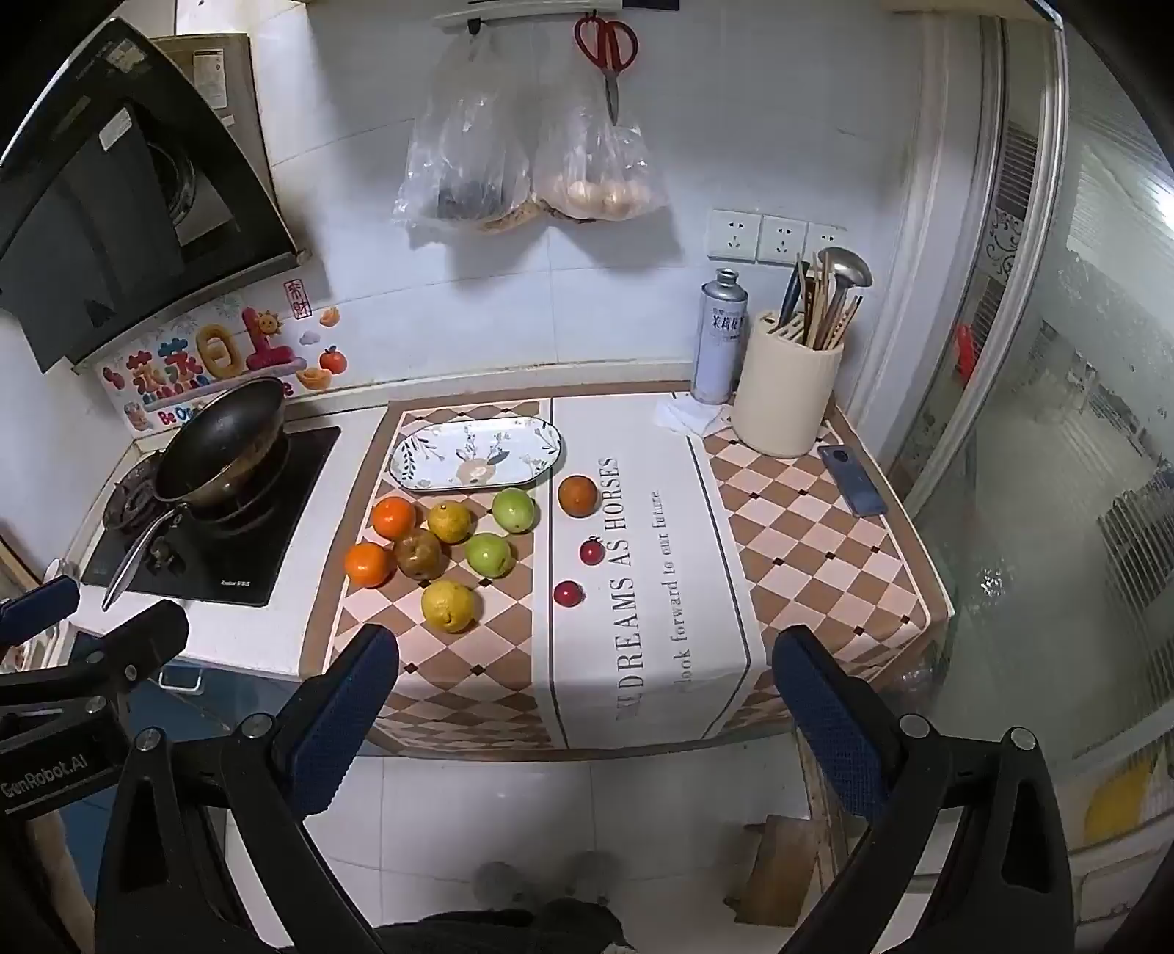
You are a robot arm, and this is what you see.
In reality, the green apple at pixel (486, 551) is 57 mm wide.
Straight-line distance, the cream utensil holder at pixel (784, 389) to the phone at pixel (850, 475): 191 mm.
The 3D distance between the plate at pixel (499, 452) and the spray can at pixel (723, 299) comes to 433 mm.
